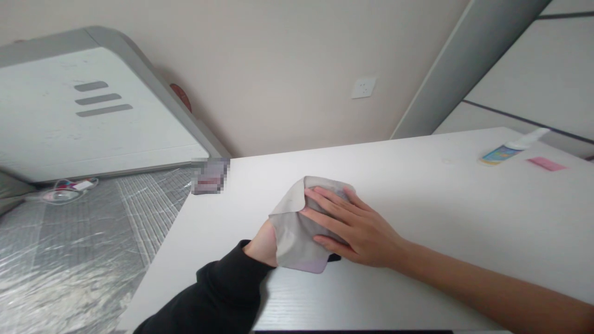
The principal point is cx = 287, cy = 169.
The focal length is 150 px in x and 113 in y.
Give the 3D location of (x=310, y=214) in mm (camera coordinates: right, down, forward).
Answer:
(30, 78, 191)

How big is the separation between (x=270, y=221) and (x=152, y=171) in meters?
0.921

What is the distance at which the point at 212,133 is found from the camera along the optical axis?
0.683 metres

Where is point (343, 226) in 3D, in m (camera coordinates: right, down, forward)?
(0.070, 0.096, 0.185)

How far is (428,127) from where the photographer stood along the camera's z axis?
2.246ft

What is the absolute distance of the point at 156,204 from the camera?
24.38 inches

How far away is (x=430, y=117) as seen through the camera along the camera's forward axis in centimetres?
66.5

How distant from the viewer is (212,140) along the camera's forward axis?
686 millimetres

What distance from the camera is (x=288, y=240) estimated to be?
18.9 cm

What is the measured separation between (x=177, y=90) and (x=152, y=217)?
2.176 ft

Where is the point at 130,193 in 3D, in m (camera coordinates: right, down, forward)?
(-0.743, 0.152, 0.695)

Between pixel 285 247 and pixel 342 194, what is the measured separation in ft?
0.410

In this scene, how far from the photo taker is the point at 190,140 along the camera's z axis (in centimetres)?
64.4

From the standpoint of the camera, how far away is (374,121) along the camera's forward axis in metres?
0.739

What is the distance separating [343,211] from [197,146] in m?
0.711

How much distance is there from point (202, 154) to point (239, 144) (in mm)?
192

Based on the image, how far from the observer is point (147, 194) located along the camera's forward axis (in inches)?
26.48
